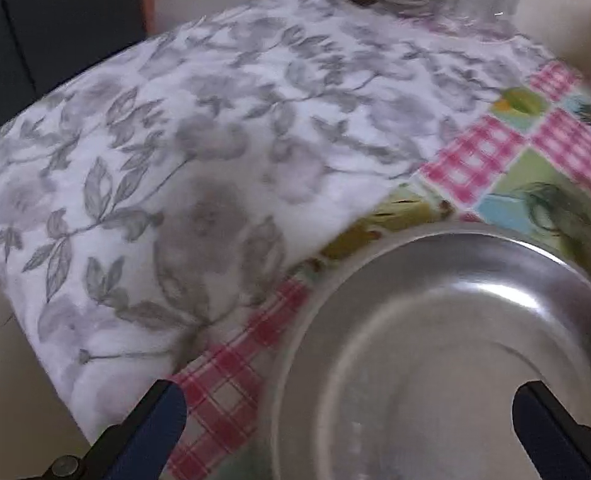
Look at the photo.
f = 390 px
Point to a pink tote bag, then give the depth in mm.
I'd need a view that shows the pink tote bag, and this one doesn't.
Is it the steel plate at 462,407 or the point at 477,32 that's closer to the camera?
It's the steel plate at 462,407.
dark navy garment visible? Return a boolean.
false
